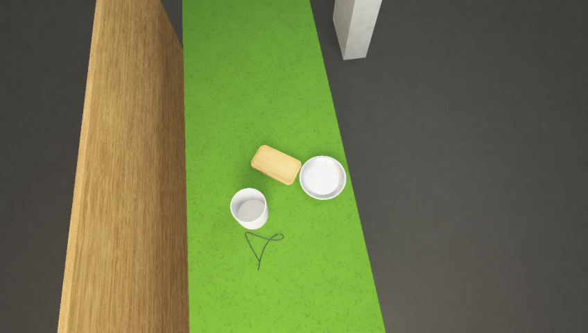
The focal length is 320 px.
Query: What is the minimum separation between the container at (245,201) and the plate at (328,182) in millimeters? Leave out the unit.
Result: 142
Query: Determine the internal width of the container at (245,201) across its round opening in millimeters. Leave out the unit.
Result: 109
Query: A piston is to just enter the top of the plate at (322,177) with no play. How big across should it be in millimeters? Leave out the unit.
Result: 162
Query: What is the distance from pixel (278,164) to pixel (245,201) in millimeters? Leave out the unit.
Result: 183
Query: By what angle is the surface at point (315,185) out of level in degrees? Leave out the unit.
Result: 0
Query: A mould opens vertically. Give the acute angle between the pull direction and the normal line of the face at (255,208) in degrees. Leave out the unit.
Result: 0
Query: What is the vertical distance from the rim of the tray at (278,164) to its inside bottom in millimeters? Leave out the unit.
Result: 14
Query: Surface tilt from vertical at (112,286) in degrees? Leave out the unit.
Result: 0
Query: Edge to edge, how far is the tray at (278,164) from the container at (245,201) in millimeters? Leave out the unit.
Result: 96
